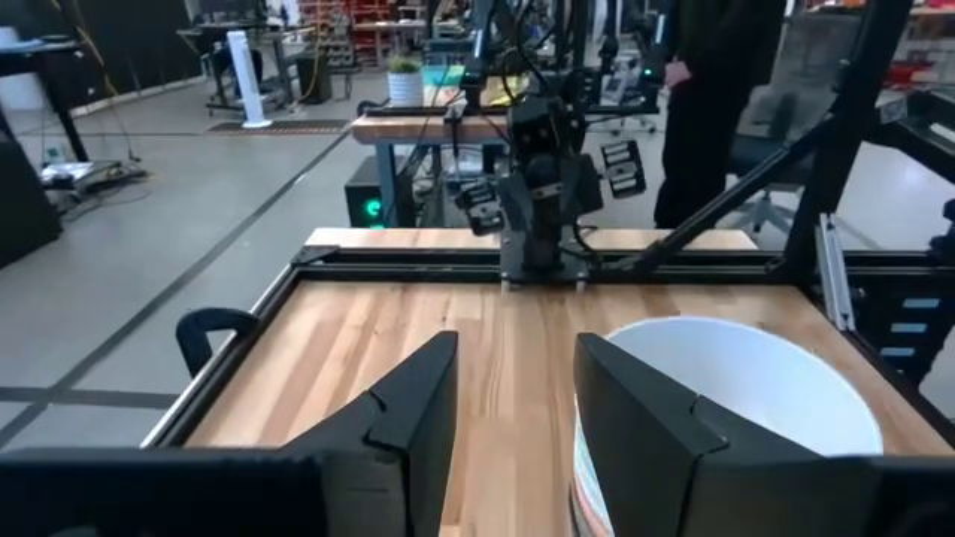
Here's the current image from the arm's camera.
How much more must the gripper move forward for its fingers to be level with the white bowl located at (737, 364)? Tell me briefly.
About 177 mm, forward only.
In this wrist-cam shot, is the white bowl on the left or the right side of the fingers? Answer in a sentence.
I'd say right.
